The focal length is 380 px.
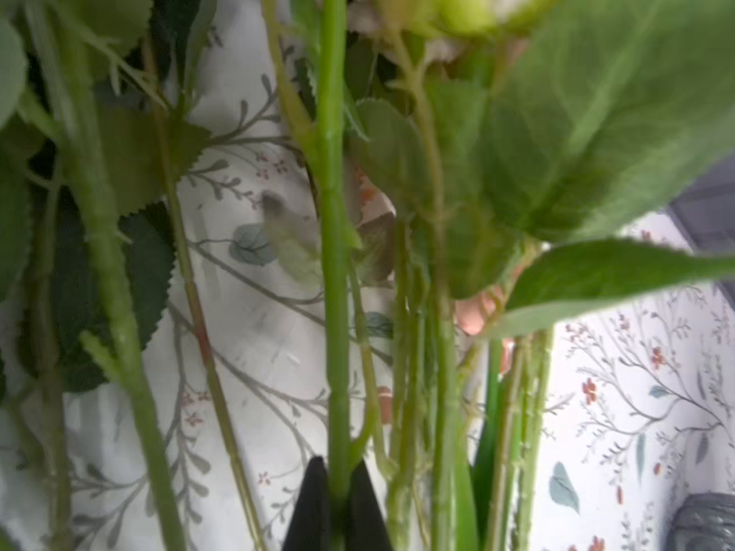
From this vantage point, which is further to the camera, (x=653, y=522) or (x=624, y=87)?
(x=653, y=522)

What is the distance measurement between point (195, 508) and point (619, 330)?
262 millimetres

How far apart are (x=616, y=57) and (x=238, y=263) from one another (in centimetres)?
10.6

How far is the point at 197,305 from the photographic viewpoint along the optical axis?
0.378 feet

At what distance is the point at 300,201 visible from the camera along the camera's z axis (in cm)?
13.8

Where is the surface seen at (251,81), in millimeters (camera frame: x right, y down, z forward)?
(-42, -64, 129)

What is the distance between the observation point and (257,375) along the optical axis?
12.5 cm

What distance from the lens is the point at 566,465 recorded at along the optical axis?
0.218 metres

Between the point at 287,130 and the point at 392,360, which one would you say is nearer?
the point at 287,130

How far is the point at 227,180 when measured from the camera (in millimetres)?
123

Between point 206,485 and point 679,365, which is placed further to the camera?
point 679,365

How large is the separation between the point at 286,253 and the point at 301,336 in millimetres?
28

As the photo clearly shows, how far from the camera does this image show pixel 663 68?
6.5cm

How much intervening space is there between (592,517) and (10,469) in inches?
10.50

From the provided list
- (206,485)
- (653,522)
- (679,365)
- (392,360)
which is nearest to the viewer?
(206,485)

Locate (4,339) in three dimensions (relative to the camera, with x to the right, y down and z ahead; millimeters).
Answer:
(-91, 15, 87)

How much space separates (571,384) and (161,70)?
0.242 m

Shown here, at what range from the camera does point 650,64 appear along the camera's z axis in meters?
0.065

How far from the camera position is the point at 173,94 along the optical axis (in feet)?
0.369

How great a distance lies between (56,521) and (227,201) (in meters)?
0.093

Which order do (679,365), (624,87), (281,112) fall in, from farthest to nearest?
(679,365), (281,112), (624,87)

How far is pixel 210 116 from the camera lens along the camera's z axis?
4.75 inches

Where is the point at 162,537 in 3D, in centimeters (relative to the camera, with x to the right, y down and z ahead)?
(-5.8, 6.9, 10.5)
